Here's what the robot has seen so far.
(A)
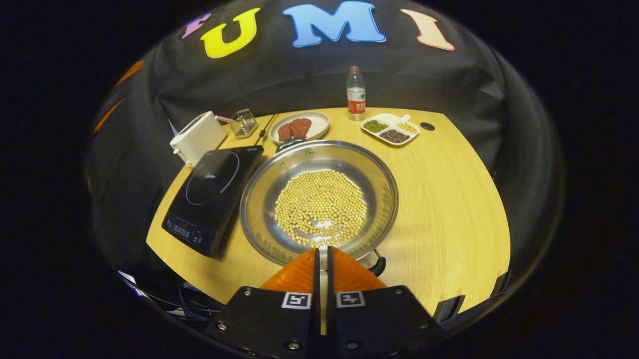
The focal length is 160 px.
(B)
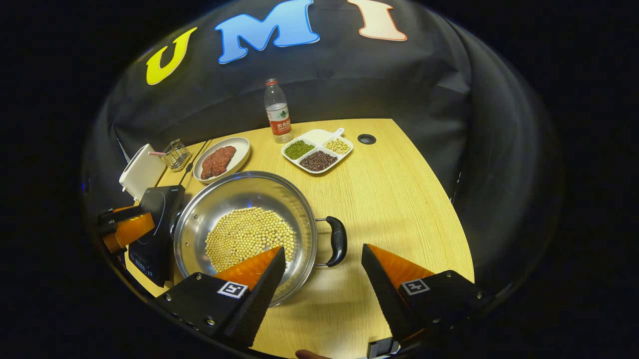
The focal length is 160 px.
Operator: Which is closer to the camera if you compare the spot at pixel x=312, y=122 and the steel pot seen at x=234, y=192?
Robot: Closer: the steel pot seen at x=234, y=192
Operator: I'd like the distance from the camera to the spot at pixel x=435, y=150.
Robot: Maybe 54.8 centimetres.
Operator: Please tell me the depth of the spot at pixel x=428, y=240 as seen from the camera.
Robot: 22.7 centimetres or so.
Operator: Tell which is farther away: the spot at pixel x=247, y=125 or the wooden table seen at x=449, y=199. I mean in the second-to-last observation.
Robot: The spot at pixel x=247, y=125 sits farther back.
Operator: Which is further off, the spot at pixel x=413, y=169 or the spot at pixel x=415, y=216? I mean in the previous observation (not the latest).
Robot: The spot at pixel x=413, y=169, I'd say.
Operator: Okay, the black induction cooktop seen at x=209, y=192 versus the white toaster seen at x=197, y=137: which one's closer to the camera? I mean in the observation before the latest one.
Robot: The nearer one is the black induction cooktop.
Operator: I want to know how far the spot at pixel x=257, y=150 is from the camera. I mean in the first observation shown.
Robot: Around 40.8 centimetres.
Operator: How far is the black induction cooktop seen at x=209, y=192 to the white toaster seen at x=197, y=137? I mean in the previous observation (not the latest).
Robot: I'd say 28.2 centimetres.
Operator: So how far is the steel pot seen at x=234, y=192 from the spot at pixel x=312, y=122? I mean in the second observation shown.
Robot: approx 39.7 centimetres
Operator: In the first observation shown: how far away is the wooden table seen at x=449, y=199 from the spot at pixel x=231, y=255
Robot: They're about 48.4 centimetres apart.
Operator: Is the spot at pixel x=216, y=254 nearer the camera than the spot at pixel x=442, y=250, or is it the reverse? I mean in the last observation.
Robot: I'd say the spot at pixel x=442, y=250.
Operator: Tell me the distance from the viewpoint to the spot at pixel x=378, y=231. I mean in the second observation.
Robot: About 25.8 centimetres from the camera.
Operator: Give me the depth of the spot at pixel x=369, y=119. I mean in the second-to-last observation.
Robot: The camera is 48.5 centimetres from the spot at pixel x=369, y=119.
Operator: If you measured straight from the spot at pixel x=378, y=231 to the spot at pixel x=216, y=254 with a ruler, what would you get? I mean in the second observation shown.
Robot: Straight line: 30.4 centimetres.
